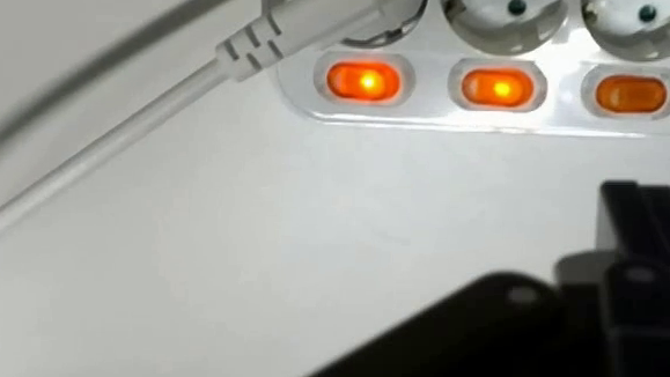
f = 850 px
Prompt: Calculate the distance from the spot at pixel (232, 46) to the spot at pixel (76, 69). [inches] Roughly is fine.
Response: 4 inches

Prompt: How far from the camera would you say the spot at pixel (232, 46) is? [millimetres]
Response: 248 millimetres

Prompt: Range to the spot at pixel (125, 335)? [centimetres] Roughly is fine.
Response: 37 centimetres

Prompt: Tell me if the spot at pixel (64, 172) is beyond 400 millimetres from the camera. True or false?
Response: false

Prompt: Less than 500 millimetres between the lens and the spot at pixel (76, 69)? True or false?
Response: true

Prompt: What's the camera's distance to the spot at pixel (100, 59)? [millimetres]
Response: 319 millimetres

